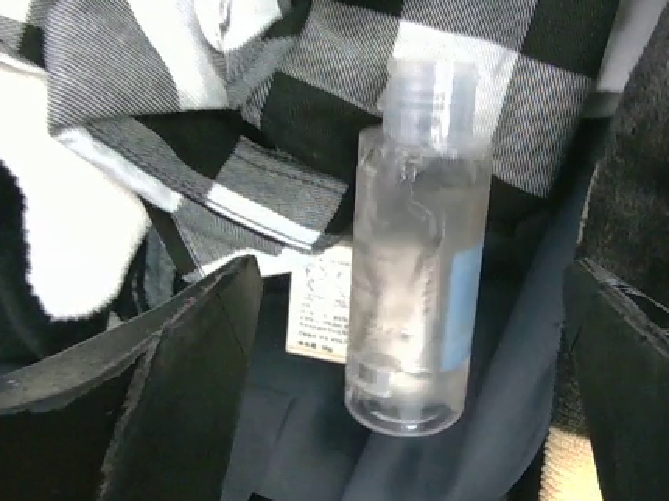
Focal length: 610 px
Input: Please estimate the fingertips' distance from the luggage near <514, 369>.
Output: 74 millimeters
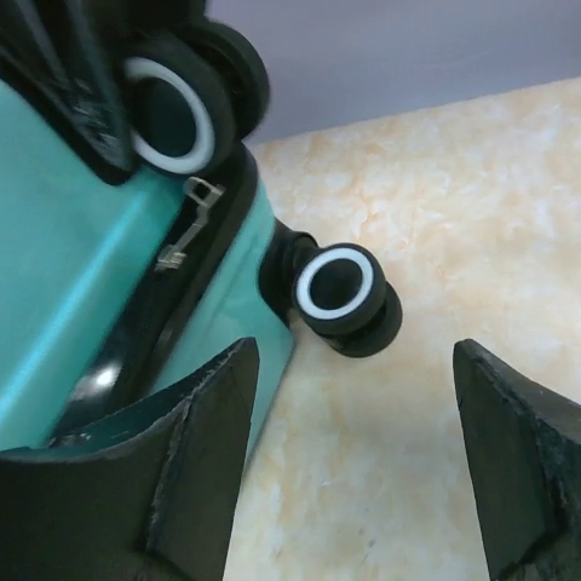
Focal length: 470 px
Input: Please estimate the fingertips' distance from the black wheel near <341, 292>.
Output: 112 millimeters
